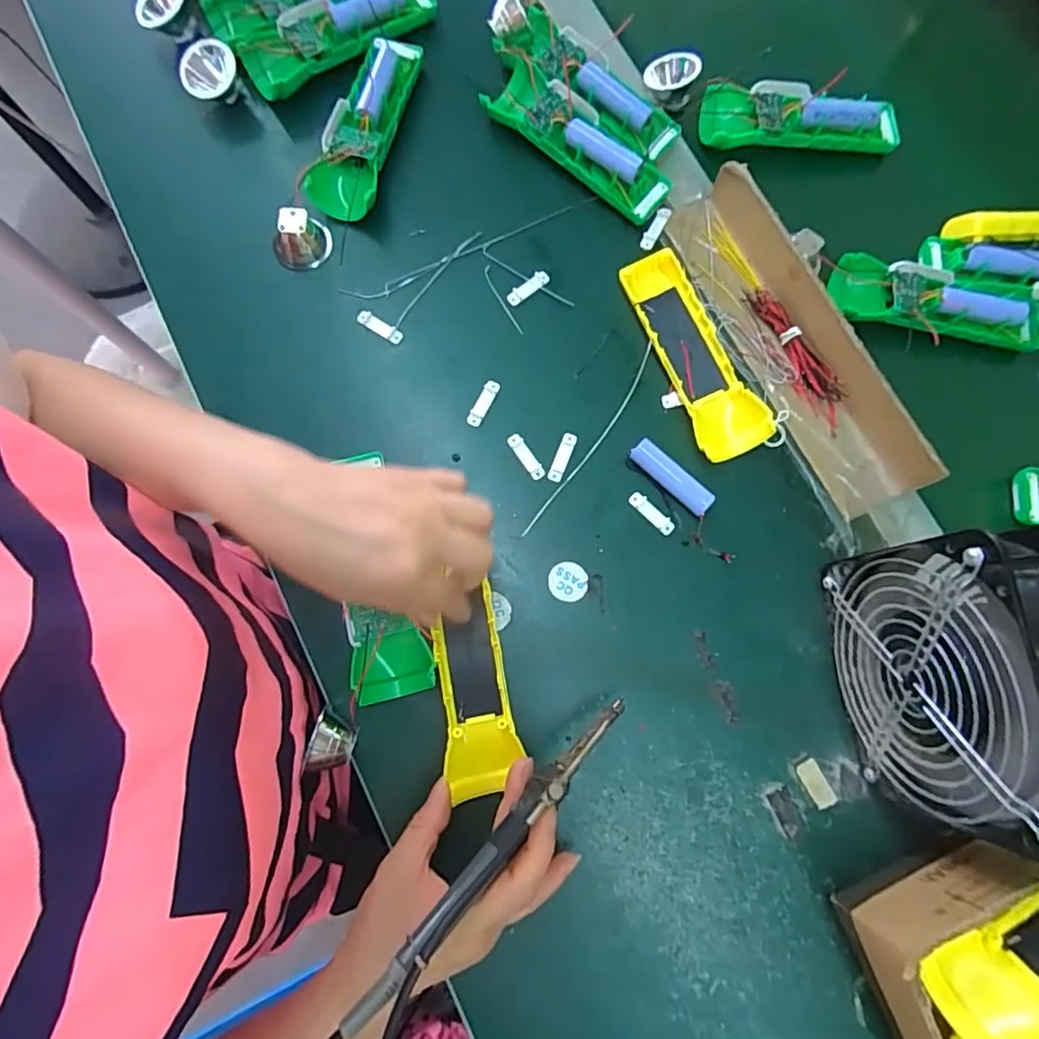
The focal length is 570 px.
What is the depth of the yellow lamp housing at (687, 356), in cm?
42.4
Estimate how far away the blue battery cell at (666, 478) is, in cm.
40.6
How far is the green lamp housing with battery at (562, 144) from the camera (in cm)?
45.4
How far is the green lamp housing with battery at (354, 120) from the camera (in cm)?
46.1
